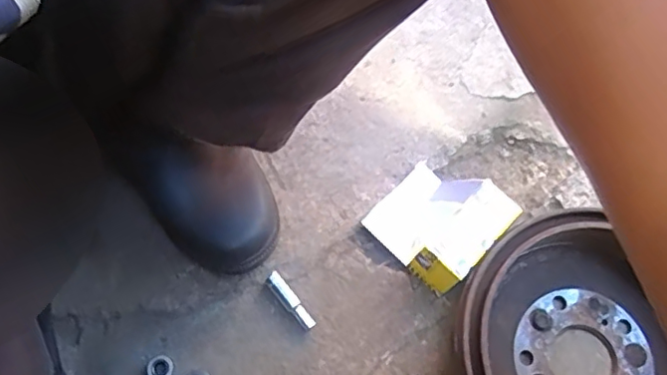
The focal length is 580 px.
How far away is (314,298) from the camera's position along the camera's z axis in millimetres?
580

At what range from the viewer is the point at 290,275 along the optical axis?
0.585 metres

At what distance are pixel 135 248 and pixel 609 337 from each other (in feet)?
1.576

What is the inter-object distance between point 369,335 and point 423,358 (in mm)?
56

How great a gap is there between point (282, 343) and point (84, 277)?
0.671ft

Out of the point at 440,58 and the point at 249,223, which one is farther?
the point at 440,58

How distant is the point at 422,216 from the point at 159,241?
26.9 centimetres

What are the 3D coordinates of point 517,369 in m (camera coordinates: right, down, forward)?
(0.176, 0.174, 0.559)

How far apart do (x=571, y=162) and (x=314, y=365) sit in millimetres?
364

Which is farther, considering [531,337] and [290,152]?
[290,152]

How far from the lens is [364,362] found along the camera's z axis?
560 mm

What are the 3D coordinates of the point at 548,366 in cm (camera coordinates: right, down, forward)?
(20.7, 17.3, 56.3)

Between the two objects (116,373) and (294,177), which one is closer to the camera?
(116,373)

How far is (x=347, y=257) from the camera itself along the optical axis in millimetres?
600

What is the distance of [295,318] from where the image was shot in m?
0.573

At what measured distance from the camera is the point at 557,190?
0.646m

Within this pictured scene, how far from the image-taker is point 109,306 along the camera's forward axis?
56.7 cm

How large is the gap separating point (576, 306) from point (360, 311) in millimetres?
218

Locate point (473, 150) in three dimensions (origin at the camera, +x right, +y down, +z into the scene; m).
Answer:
(0.159, -0.043, 0.663)

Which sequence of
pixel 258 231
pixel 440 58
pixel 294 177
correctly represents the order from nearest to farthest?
pixel 258 231
pixel 294 177
pixel 440 58

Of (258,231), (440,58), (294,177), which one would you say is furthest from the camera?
(440,58)

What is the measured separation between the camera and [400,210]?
2.017 feet

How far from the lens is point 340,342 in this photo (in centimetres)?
56.6
